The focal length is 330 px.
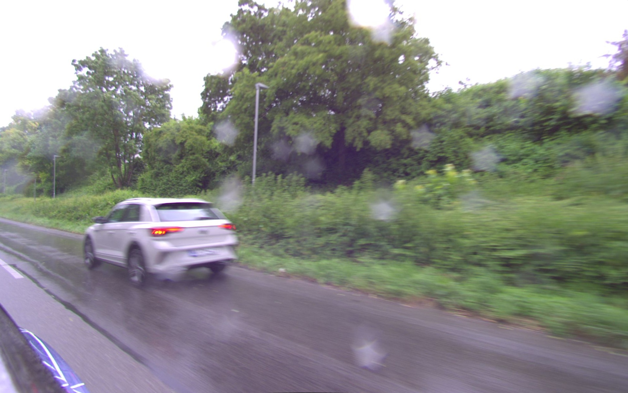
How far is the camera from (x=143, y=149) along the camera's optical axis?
110 ft

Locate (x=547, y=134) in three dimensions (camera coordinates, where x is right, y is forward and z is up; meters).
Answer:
(8.37, 11.48, 2.09)

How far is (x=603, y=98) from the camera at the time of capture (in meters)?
10.7

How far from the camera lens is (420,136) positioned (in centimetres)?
1408

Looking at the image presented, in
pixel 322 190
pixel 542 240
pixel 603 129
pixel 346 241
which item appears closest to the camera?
pixel 542 240

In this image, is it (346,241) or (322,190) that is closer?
(346,241)

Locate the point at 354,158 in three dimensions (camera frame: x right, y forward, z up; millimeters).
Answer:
(2730, 19546, 2154)

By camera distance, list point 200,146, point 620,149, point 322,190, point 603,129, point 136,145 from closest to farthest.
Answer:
point 620,149, point 603,129, point 322,190, point 200,146, point 136,145

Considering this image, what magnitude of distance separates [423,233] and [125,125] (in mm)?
33245

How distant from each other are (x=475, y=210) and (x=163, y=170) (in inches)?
981

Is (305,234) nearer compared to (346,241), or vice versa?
(346,241)

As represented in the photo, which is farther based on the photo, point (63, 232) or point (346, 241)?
point (63, 232)

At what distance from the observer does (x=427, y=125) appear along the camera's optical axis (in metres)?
14.6

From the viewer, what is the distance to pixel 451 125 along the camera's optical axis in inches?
541

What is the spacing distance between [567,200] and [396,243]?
9.83ft

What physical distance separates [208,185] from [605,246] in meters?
25.1

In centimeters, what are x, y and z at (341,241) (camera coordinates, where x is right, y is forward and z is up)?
(69, 685, -93)

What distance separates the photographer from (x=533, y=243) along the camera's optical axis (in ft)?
15.7

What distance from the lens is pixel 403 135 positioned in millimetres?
13741

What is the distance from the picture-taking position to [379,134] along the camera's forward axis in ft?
43.1

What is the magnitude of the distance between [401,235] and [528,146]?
8.79 m

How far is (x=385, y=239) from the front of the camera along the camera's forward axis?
635 cm

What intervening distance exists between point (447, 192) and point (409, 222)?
181 centimetres
